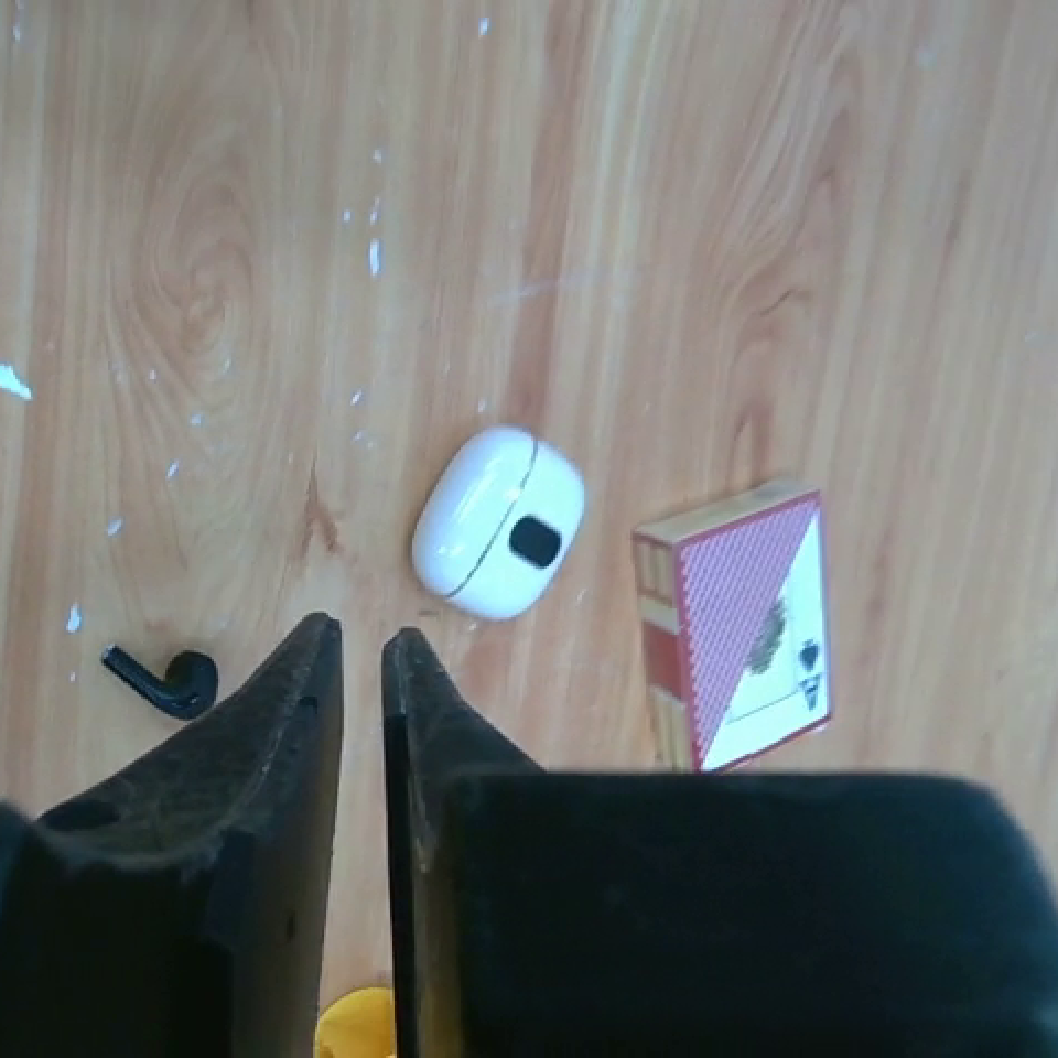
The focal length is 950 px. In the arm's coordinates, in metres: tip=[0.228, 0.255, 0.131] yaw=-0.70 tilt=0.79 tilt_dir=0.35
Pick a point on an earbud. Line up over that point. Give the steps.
Earbud: pixel (170, 699)
Spot straight below the gripper: (182, 511)
Gap right in the picture ~ -0.008 m
Gap up in the picture ~ -0.050 m
Picture right, in the arm's axes = (cos(yaw), sin(yaw)) = (cos(-0.70), sin(-0.70)) = (0.765, -0.644)
Picture up, in the arm's axes = (-sin(yaw), cos(yaw)) = (0.644, 0.765)
Move = gap right * picture right + gap up * picture up = -0.008 * (0.765, -0.644) + (-0.050) * (0.644, 0.765) = (-0.038, -0.033) m
Target = tip + move = (0.228, 0.255) + (-0.038, -0.033) = (0.190, 0.222) m
Length of the move = sqrt((-0.038)**2 + (-0.033)**2) = 0.050 m
Lined up to begin with (within 0.02 m)? 0.050 >= 0.02, so no
